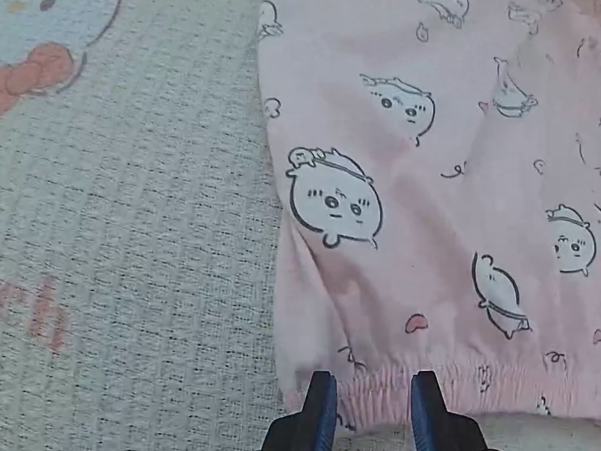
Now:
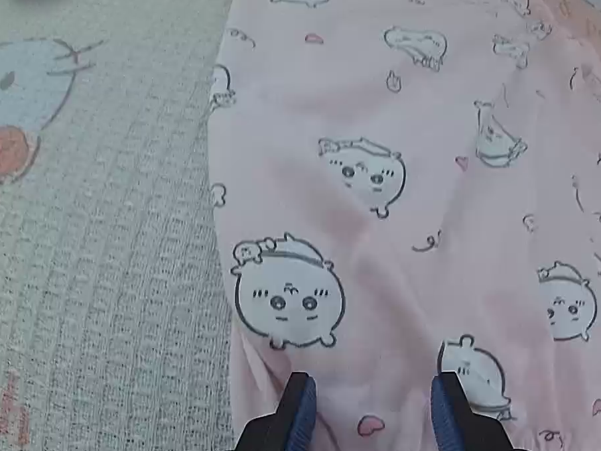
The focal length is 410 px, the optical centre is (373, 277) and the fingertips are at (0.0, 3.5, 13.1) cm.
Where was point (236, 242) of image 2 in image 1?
[291, 148]
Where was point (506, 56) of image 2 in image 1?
[520, 22]
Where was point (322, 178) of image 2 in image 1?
[364, 105]
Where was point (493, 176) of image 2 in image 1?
[508, 124]
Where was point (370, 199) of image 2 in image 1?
[405, 129]
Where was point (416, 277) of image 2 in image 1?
[445, 197]
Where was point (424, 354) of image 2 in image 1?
[454, 265]
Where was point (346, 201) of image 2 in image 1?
[385, 127]
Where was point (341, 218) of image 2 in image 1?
[381, 141]
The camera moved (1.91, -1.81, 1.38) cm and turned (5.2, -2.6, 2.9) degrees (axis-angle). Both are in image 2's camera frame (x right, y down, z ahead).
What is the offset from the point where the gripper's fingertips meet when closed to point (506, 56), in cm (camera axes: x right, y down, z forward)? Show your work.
Match in image 1: (520, 22)
Lens distortion: too large to triangulate
Estimated depth ≈ 25.0 cm
Right of the camera ≈ 9.4 cm
Down from the camera ≈ -15.7 cm
From the fingertips = (right, down, depth) - fingertips = (9.4, -15.7, 25.0) - (0.0, 3.5, 13.1) = (9.4, -19.2, 11.9) cm
Is that point where the fingertips would close? no
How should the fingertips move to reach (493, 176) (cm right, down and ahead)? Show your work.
Match in image 1: (508, 124)
Lens distortion: too large to triangulate
Estimated depth ≈ 19.6 cm
Right of the camera ≈ 6.0 cm
Down from the camera ≈ -5.0 cm
From the fingertips = (right, down, depth) - fingertips = (6.0, -5.0, 19.6) - (0.0, 3.5, 13.1) = (6.0, -8.5, 6.5) cm
Is that point where the fingertips would close? no
